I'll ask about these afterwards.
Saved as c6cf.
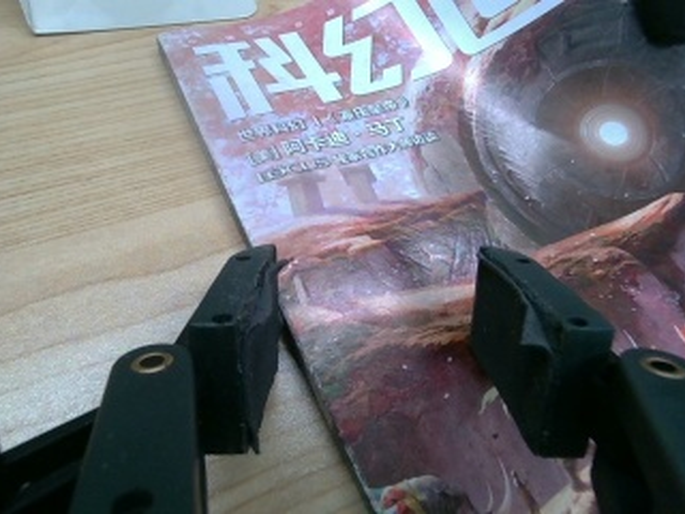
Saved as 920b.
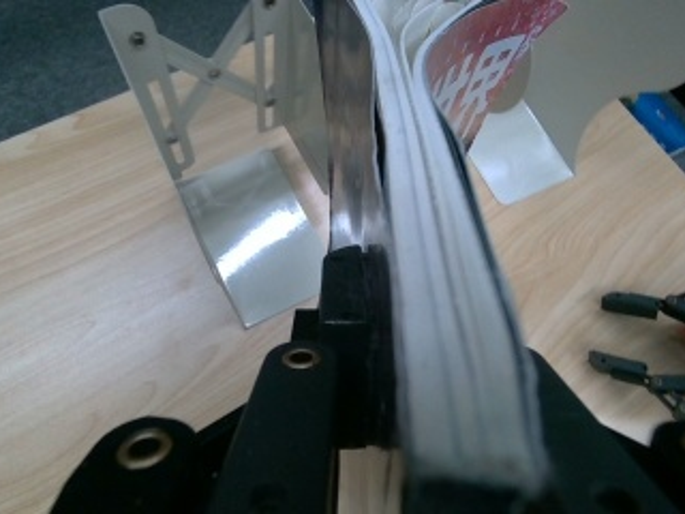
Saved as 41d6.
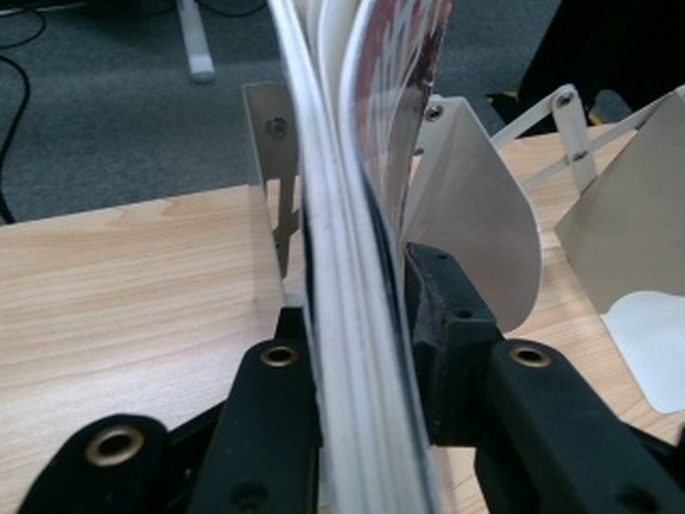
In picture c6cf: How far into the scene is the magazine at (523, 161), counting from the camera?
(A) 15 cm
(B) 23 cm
(A)
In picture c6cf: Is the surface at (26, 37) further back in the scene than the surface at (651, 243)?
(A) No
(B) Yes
(B)
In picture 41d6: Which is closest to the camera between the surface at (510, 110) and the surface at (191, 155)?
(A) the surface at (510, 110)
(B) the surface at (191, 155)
(B)
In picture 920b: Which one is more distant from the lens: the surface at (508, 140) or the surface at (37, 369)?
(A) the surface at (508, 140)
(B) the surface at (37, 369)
(A)
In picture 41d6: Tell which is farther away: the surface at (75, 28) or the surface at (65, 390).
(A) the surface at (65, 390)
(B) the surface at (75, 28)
(B)
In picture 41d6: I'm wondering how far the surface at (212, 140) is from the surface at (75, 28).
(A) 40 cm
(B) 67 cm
(B)
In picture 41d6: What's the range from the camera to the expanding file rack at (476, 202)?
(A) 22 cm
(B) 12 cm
(A)
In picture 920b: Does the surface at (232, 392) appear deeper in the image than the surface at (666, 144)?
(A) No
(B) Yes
(A)
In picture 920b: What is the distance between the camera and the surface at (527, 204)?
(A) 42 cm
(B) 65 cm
(A)
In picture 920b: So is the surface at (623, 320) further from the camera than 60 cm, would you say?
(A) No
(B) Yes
(A)
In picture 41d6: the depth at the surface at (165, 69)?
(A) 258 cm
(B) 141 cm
(B)
